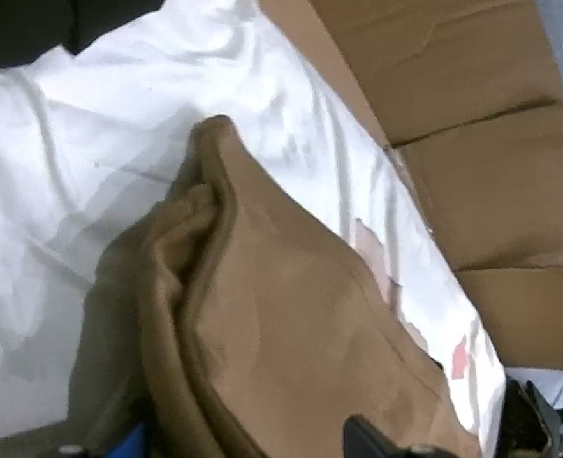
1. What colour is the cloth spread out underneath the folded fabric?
The cloth underneath is white.
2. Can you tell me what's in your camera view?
A piece of folded brown fabric lies on a rumpled white cloth, with cardboard along the right side and dark parts at the edges of the view.
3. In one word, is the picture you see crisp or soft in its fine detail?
Soft
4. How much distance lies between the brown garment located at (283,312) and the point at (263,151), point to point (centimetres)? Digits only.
10.0
